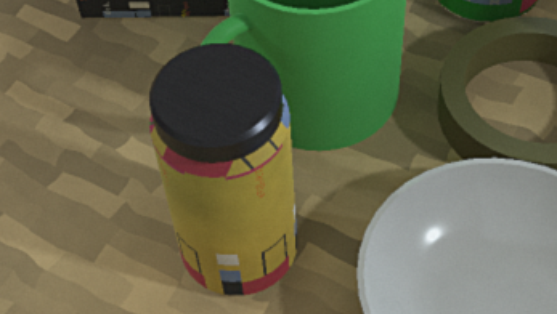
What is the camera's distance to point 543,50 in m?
0.554

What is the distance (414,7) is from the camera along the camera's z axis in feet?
1.943

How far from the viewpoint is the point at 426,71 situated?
563 millimetres

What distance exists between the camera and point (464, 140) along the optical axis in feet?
1.684

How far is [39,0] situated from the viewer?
612mm

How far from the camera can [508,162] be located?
1.602 ft
